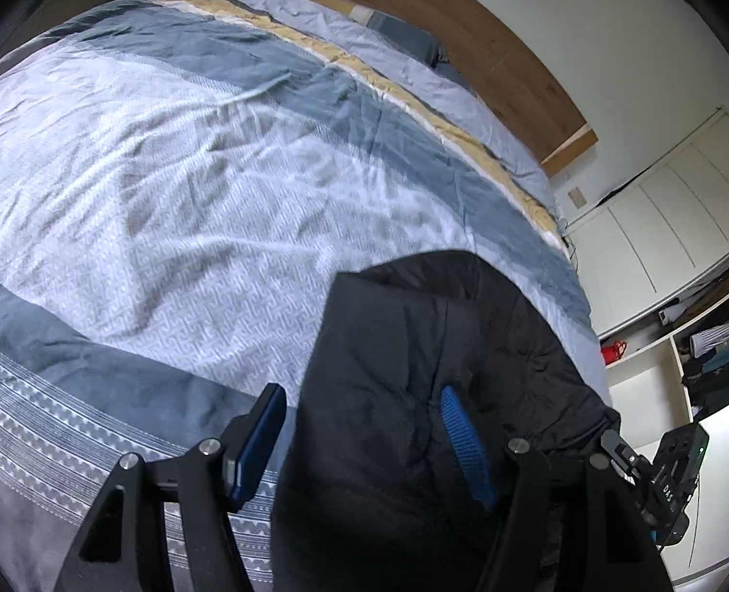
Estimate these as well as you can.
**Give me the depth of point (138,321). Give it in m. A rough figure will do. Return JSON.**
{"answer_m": 0.13}

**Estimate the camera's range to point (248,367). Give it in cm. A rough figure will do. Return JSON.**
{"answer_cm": 16}

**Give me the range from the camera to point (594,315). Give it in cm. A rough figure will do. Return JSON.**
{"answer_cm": 129}

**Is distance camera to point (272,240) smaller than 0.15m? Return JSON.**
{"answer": false}

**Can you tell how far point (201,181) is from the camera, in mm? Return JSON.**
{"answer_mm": 191}

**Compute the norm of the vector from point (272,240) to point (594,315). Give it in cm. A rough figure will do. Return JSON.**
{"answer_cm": 174}

